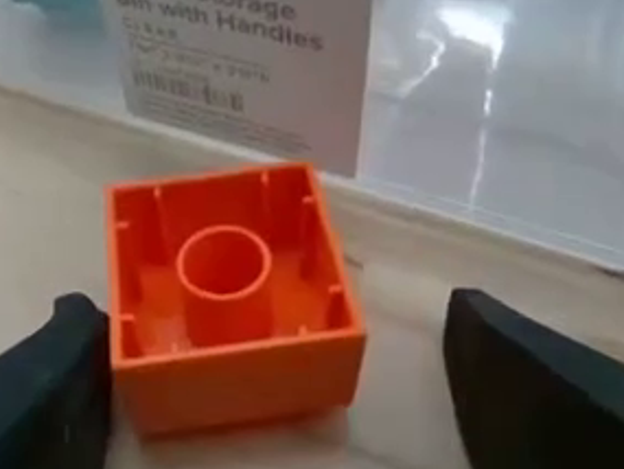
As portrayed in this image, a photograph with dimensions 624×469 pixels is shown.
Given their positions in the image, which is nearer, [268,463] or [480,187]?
[268,463]

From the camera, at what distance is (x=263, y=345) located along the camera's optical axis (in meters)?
0.092

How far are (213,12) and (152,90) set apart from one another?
28mm

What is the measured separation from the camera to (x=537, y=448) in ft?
0.286

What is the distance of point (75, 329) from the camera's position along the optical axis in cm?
8.8

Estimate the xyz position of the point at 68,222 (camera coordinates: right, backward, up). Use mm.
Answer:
(-47, -131, 2)

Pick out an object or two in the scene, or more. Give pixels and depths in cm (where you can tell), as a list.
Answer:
- clear bin (533, 73)
- orange block (233, 299): 9.5 cm

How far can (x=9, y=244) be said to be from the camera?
0.417 feet

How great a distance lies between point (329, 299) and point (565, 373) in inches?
1.19

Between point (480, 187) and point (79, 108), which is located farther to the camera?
point (79, 108)

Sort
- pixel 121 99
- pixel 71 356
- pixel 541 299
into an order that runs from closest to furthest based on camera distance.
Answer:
pixel 71 356 < pixel 541 299 < pixel 121 99

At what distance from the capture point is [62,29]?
0.523 ft

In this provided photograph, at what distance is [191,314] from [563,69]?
0.062 meters

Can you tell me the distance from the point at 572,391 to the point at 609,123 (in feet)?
0.157

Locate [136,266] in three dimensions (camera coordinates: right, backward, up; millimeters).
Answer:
(-27, -107, -5)

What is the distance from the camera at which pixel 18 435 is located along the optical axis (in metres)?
0.066

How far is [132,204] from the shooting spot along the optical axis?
10.5cm

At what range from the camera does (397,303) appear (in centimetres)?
12.3
